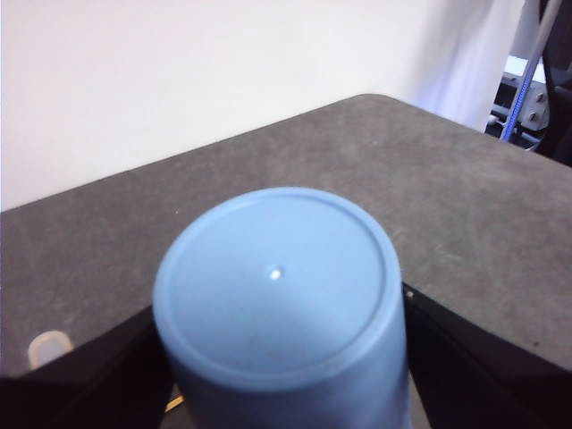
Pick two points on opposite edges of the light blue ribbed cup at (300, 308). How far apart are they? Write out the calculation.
Actual size ≈ 5.5 cm
Opposite edges: (154, 308), (402, 308)
Size in pixels = 402 − 154 = 248 px
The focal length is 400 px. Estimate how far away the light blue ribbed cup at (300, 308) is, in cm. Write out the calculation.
Distance from the camera = focal length × actual size ÷ size in pixels = 400 × 5.5 ÷ 248 = 8.9 cm
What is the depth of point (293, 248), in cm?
9.9
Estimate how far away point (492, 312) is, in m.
0.413
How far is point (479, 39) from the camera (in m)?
1.084
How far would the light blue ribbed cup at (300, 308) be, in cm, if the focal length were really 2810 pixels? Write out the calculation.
Distance from the camera = focal length × actual size ÷ size in pixels = 2810 × 5.5 ÷ 248 = 62.3 cm
